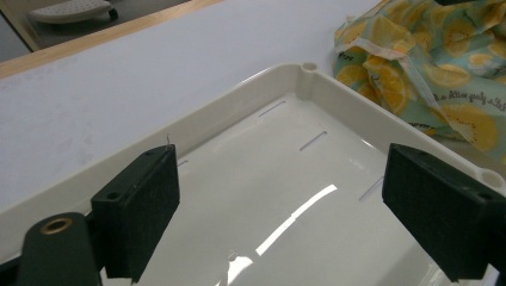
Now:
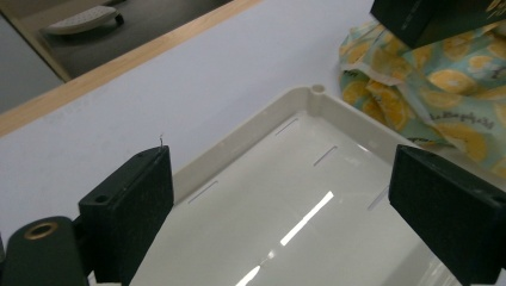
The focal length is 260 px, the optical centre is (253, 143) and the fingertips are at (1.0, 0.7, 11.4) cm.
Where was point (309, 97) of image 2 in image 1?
[299, 76]
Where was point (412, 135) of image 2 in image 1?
[412, 120]
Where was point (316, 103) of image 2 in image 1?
[307, 83]
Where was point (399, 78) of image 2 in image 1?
[401, 51]
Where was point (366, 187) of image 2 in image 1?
[358, 177]
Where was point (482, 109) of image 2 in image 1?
[494, 88]
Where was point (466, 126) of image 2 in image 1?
[475, 108]
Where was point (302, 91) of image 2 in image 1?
[292, 69]
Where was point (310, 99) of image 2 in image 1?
[301, 79]
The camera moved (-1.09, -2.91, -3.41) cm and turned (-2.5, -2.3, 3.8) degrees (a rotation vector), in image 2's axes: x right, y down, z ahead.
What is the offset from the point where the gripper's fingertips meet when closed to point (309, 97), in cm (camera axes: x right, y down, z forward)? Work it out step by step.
In image 1: (299, 76)
Lens distortion: small
With the camera's turn undone = (299, 76) rotated by (2.5, 2.3, -3.8) degrees = (305, 60)
Disparity in y = 60 − 97 = -37 px
Pixels from centre = 60 − 143 = -83 px
Depth = (focal length × move down − pixels from centre × move ahead) ÷ disparity = (260 × (-2.91) − (-83) × (-3.41)) ÷ (-37) = (-756.6 − 283.03) ÷ (-37) = -1039.63 ÷ (-37) = 28.1 cm
Right of the camera = (x − centre x) × depth ÷ focal length = (309 − 253) × 28.1 ÷ 260 = 6.1 cm
Down from the camera = (y − centre y) × depth ÷ focal length = (97 − 143) × 28.1 ÷ 260 = -5.0 cm
Offset = (right, down, depth) − fingertips = (6.1, -5.0, 28.1) − (1.0, 0.7, 11.4) = (5.1, -5.7, 16.7) cm
Is that point where the fingertips would close? no
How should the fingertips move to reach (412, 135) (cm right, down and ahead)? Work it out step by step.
In image 1: (412, 120)
Lens distortion: small
With the camera's turn undone = (412, 120) rotated by (2.5, 2.3, -3.8) degrees = (425, 97)
Disparity in y = 97 − 135 = -38 px
Pixels from centre = 97 − 143 = -46 px
Depth = (focal length × move down − pixels from centre × move ahead) ÷ disparity = (260 × (-2.91) − (-46) × (-3.41)) ÷ (-38) = (-756.6 − 156.86) ÷ (-38) = -913.46 ÷ (-38) = 24.0 cm
Right of the camera ≈ 14.8 cm
Down from the camera ≈ -0.7 cm
Offset = (right, down, depth) − fingertips = (14.8, -0.7, 24.0) − (1.0, 0.7, 11.4) = (13.8, -1.4, 12.6) cm
Is that point where the fingertips would close? no
